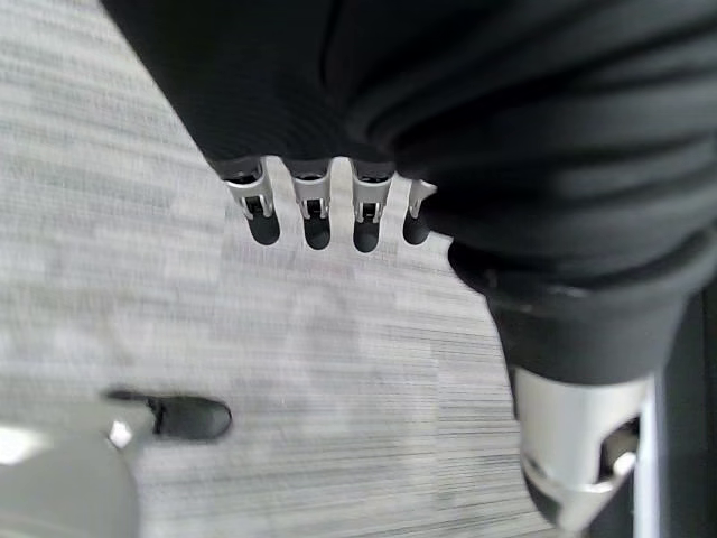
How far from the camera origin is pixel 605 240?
4.8 centimetres

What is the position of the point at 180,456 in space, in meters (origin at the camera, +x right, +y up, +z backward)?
(-0.282, -0.255, -0.536)

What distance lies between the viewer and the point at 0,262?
1.541 feet

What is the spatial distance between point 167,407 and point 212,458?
0.363 ft

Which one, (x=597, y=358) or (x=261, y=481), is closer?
(x=597, y=358)

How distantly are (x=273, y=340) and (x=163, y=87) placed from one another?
55.8cm

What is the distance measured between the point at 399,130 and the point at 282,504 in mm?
670

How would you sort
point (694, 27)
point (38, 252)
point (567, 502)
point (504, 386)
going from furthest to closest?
point (504, 386), point (38, 252), point (567, 502), point (694, 27)

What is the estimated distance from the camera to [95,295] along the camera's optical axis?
1.670 feet

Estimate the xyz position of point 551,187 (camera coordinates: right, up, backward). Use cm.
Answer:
(2.5, 1.4, -4.8)

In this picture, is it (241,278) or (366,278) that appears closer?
(241,278)

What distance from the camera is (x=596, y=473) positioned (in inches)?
3.78

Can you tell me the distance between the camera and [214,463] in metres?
0.554

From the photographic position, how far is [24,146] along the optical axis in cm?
48.9

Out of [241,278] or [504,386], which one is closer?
[241,278]

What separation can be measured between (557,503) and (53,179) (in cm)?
67.6

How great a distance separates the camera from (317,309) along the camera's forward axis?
24.93 inches

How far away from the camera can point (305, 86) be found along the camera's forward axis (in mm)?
66

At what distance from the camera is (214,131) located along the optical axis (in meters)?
0.085

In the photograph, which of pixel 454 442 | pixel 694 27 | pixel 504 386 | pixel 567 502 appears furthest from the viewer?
pixel 504 386

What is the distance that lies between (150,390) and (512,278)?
60.1 centimetres

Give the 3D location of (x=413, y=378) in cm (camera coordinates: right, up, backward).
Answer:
(9.6, -18.0, -70.7)

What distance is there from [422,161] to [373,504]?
0.725 metres
